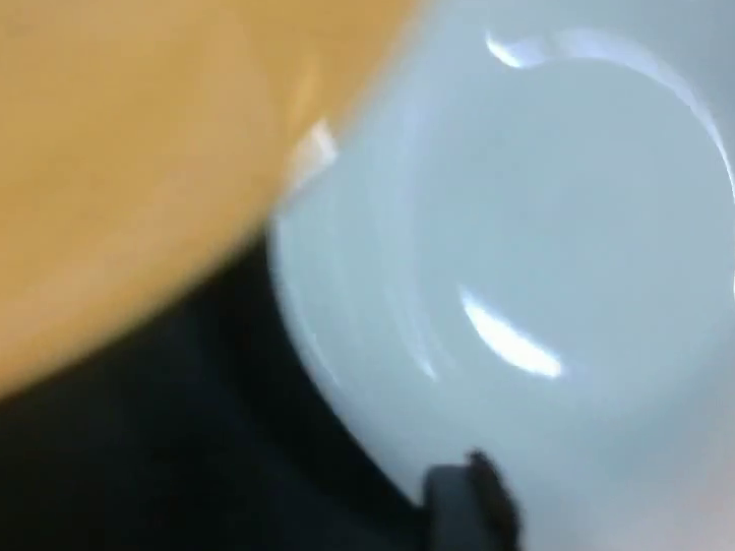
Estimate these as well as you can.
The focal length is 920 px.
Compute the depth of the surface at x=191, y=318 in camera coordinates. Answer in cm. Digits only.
16.7
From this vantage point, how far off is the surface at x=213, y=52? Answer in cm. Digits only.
16.4
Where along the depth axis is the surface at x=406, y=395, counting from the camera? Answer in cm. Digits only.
17.7
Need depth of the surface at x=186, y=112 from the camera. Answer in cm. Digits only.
16.1
